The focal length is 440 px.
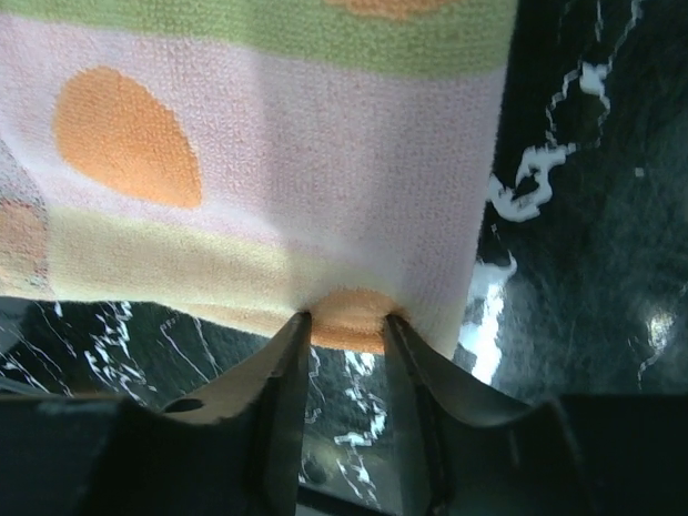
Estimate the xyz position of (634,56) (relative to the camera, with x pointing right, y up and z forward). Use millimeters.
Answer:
(56, 39, 82)

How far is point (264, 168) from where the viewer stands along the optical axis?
11.9cm

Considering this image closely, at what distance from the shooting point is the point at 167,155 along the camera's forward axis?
0.13 m

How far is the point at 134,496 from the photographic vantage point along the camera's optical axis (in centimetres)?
3.4

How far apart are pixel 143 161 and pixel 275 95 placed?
5.0 centimetres

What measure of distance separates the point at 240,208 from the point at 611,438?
0.377ft

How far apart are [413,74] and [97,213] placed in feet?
0.40

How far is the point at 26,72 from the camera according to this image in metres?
0.13

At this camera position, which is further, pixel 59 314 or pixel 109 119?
pixel 59 314

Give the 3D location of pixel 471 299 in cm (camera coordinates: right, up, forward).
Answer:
(4.0, -1.3, 13.5)

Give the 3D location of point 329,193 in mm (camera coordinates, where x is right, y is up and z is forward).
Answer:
(-4, 18, 119)

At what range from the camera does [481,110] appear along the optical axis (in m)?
0.10

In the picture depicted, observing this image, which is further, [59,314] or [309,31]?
[59,314]

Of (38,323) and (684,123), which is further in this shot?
(38,323)

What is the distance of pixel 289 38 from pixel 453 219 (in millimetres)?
60

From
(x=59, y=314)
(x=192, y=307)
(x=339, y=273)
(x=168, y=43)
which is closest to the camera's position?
(x=168, y=43)

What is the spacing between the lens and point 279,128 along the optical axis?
0.370ft

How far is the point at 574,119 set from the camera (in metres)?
0.09

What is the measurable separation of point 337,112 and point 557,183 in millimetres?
56

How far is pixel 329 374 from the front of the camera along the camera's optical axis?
189 millimetres

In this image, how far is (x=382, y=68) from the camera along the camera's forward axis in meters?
0.10

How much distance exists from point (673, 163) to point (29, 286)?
21.9 centimetres

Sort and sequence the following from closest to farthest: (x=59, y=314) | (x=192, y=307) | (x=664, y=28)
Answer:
(x=664, y=28)
(x=192, y=307)
(x=59, y=314)
